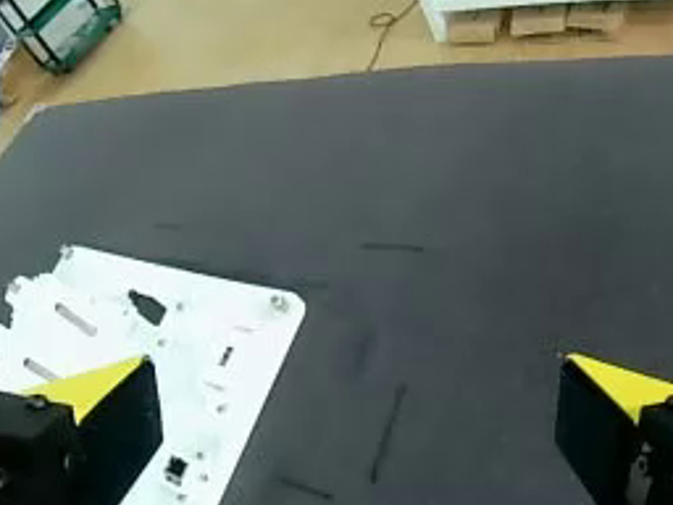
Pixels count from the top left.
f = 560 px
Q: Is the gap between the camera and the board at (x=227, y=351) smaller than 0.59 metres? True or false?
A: true
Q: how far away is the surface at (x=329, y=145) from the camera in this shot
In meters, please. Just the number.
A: 0.450
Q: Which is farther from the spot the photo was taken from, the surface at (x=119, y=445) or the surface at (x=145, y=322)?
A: surface at (x=145, y=322)
